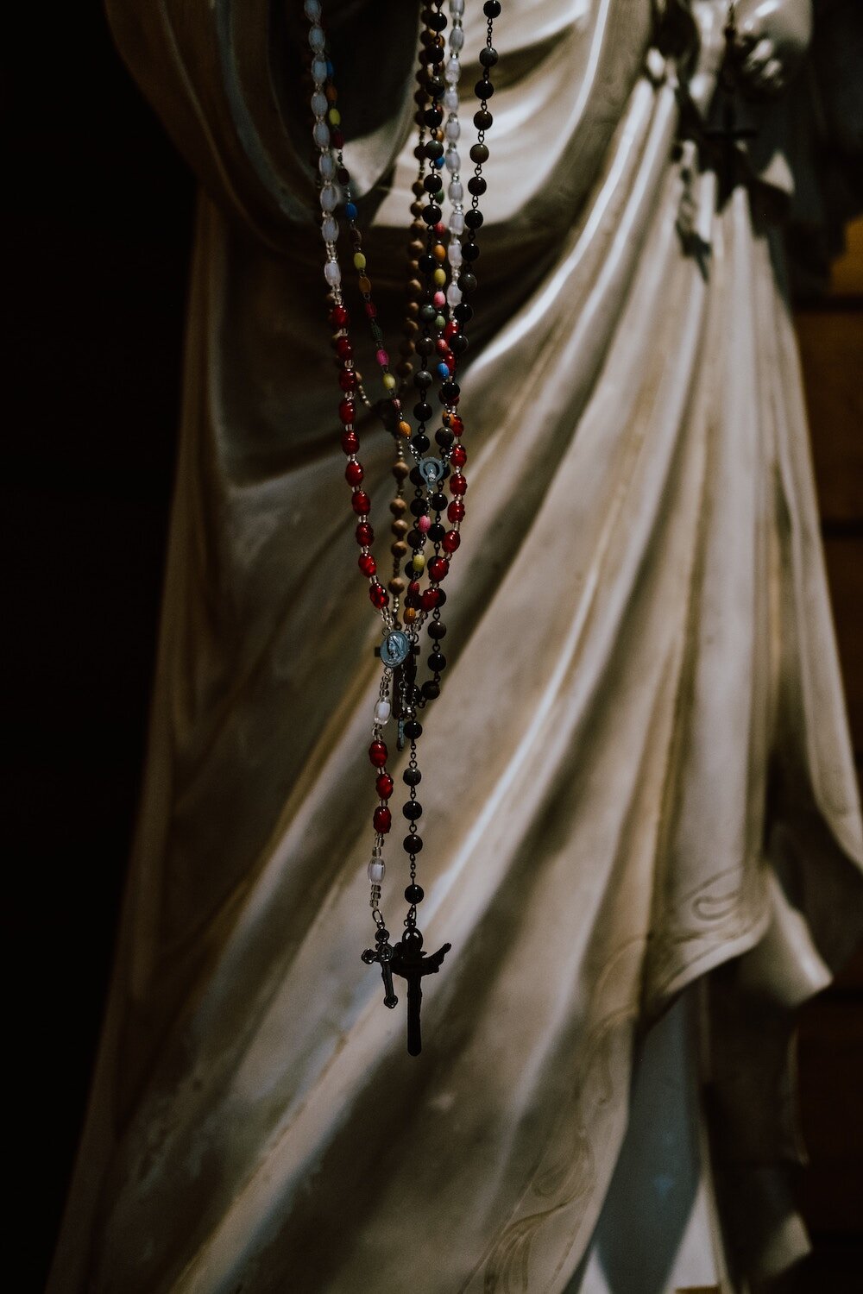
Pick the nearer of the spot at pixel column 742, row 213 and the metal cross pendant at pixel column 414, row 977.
the metal cross pendant at pixel column 414, row 977

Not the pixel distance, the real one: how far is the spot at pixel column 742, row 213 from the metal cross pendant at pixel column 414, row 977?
41.7 centimetres

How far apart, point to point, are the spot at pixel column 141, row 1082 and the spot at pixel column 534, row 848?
18.4 centimetres

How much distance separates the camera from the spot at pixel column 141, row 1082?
90.8 centimetres

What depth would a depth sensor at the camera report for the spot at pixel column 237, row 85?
85.7 centimetres

